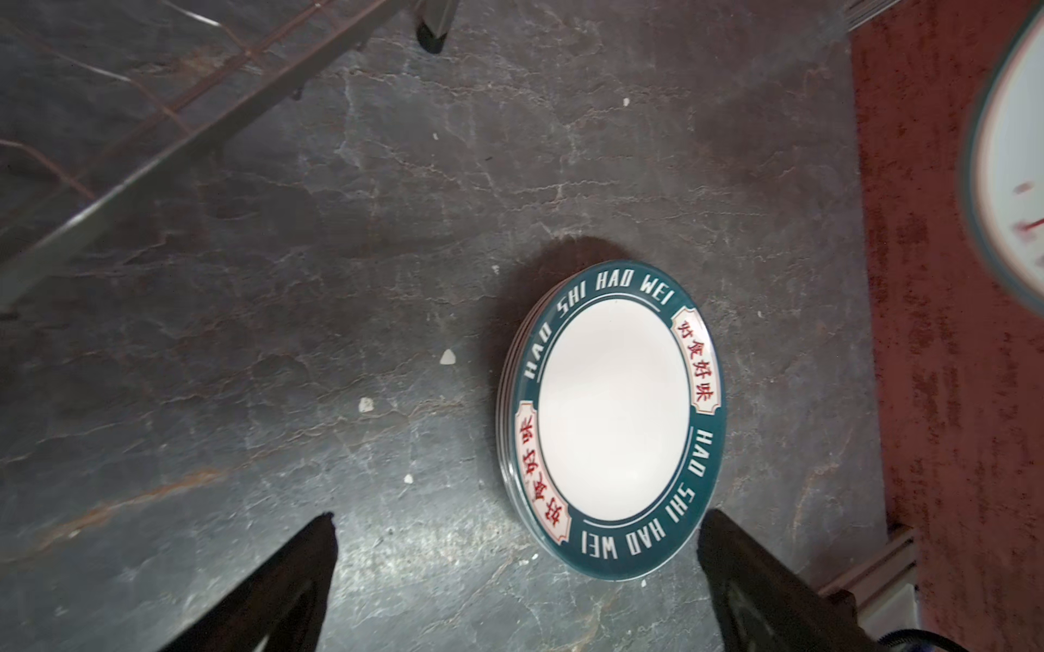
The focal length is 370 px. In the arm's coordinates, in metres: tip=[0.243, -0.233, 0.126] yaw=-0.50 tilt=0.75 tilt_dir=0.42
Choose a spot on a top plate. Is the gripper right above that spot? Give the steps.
Top plate: pixel (617, 399)
Where the gripper would land: (405, 450)
Offset right in the picture ≈ 0.124 m
Offset up in the picture ≈ 0.021 m
Picture right, in the arm's axes = (cos(yaw), sin(yaw)) = (cos(-0.50), sin(-0.50)) = (0.878, -0.479)
Picture up, in the arm's axes = (-sin(yaw), cos(yaw)) = (0.479, 0.878)
Move = offset right × picture right + offset up × picture up = 0.124 × (0.878, -0.479) + 0.021 × (0.479, 0.878) = (0.119, -0.041) m
New position = tip + move = (0.243, -0.233) + (0.119, -0.041) = (0.362, -0.274) m
Distance to move = √(0.119² + (-0.041)²) = 0.126 m
Lined up (within 0.02 m)? 0.126 ≥ 0.02, so no
